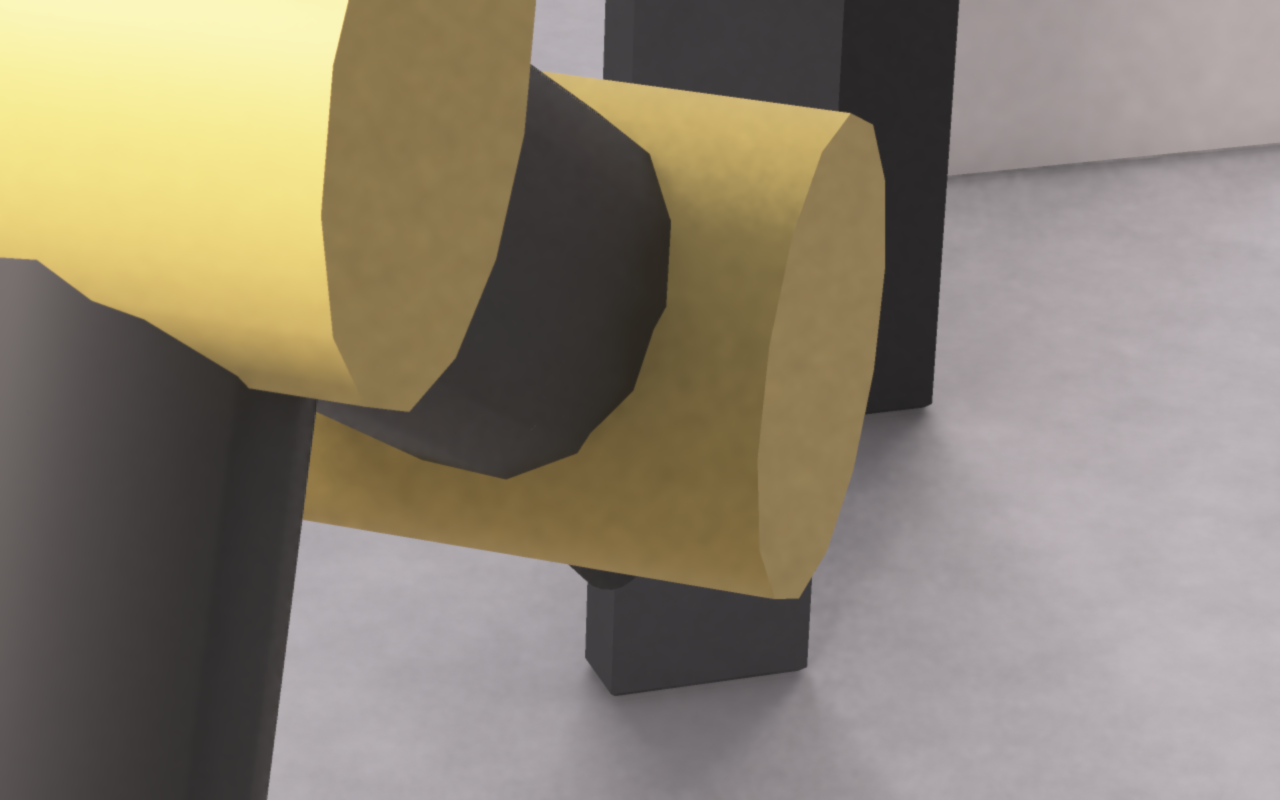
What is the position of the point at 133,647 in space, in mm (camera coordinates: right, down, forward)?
(-86, 42, 712)

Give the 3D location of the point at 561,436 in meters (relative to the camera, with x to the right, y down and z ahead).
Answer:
(-0.017, 0.008, 0.881)

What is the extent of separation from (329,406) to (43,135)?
0.16 meters

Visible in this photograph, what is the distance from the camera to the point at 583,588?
2716 mm

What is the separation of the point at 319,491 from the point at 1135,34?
2.55 m

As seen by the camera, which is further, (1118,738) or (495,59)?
(1118,738)

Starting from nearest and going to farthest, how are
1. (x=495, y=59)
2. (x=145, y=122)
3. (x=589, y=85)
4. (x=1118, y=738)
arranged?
(x=145, y=122) < (x=495, y=59) < (x=589, y=85) < (x=1118, y=738)

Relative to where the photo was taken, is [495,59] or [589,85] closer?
[495,59]

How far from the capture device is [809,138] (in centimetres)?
90.1

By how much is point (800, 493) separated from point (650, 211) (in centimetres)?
8.5

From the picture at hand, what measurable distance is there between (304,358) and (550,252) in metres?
0.13

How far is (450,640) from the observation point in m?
2.64

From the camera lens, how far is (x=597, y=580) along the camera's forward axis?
107.9 cm

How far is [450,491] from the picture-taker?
0.91 m

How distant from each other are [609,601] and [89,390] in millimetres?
1862

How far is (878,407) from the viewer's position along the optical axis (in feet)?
9.77

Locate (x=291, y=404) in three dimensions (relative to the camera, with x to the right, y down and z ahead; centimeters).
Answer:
(-6.1, 0.1, 73.0)

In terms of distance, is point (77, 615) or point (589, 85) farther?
point (589, 85)

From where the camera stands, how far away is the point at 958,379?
304.2 centimetres

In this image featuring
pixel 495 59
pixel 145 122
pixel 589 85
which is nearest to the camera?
pixel 145 122

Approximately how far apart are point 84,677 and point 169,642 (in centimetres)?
1.6

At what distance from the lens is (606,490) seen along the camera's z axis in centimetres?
89.7

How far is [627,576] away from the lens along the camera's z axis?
1.09 m
